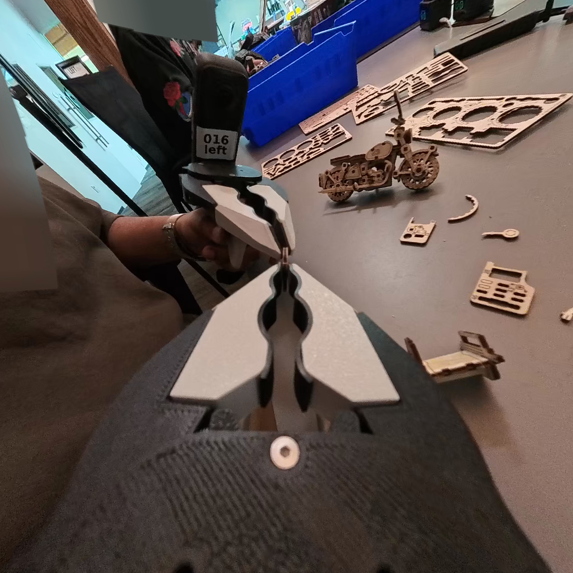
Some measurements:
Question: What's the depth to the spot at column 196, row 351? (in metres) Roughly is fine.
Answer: roughly 0.08 metres

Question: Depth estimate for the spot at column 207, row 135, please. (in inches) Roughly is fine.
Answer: roughly 9 inches

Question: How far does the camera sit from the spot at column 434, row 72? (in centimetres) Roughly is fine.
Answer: roughly 39 centimetres

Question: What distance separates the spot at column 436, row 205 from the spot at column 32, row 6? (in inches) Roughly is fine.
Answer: roughly 276 inches

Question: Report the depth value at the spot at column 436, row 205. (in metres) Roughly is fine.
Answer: roughly 0.23 metres

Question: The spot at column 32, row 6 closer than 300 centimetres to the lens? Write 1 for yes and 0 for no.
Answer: 0

